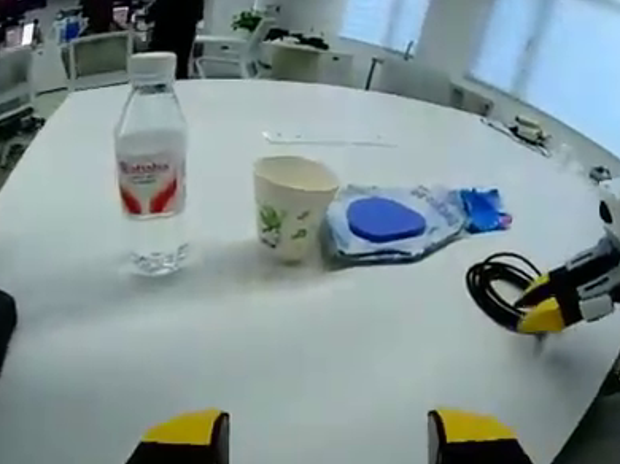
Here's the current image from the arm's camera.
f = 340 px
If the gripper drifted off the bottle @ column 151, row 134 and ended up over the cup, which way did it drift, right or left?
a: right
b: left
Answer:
a
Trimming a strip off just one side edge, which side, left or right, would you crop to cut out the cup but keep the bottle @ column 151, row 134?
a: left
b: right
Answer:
b
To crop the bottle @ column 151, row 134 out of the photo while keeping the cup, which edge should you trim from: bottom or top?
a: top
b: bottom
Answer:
a
